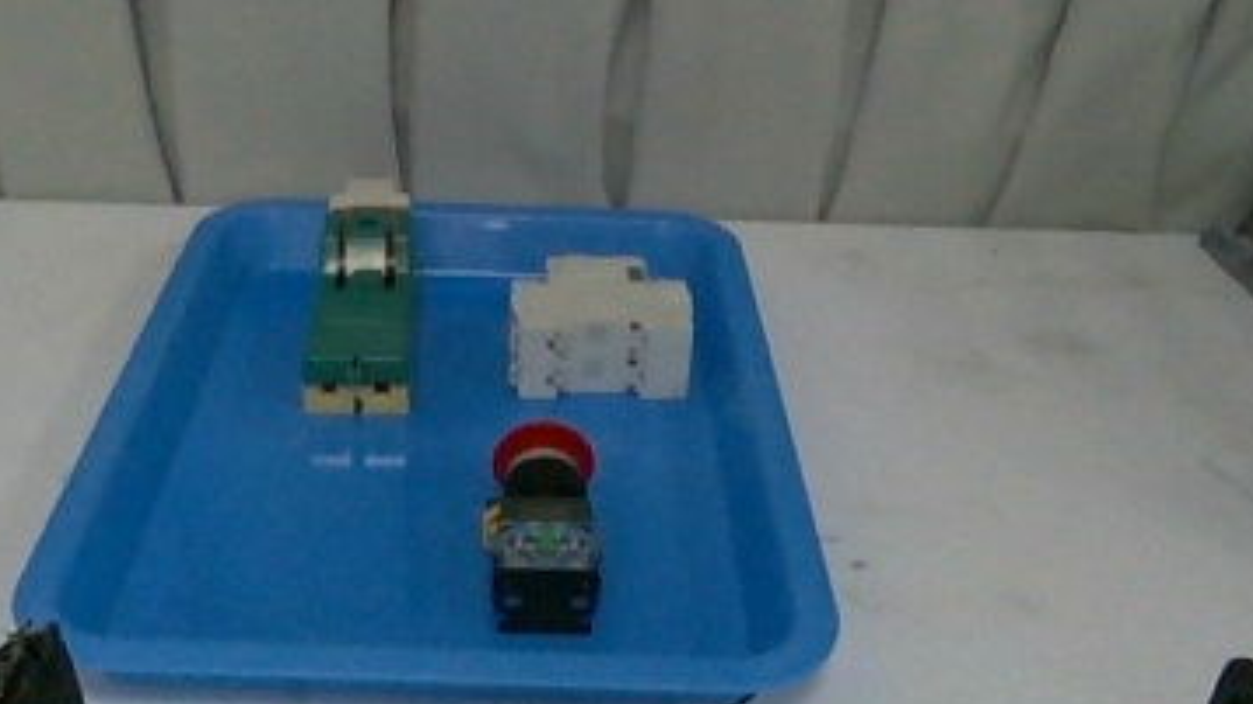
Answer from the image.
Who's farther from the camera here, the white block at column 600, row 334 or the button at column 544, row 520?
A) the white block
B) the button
A
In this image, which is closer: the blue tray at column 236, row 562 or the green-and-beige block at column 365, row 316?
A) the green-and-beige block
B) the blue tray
B
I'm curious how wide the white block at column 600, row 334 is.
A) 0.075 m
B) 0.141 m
A
